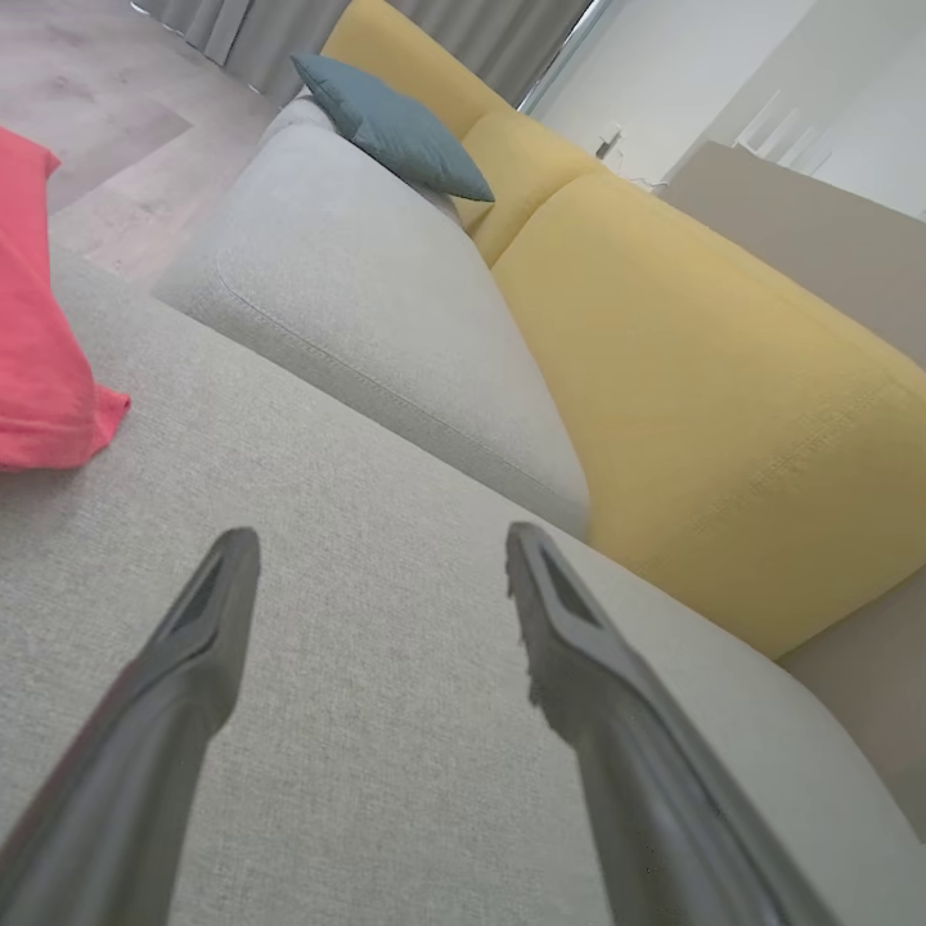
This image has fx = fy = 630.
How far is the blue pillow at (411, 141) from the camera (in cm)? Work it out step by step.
Actual span ≈ 65.2 cm
Endpoints: (294, 57), (493, 200)
Apparent span = √((493 - 294)² + (200 - 57)²) = 245 px
Distance = focal length · actual span / apparent span = 630 · 65.2 / 245 = 167.7 cm
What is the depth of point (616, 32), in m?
2.602
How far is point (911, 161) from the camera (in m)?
1.370
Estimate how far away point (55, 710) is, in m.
0.197
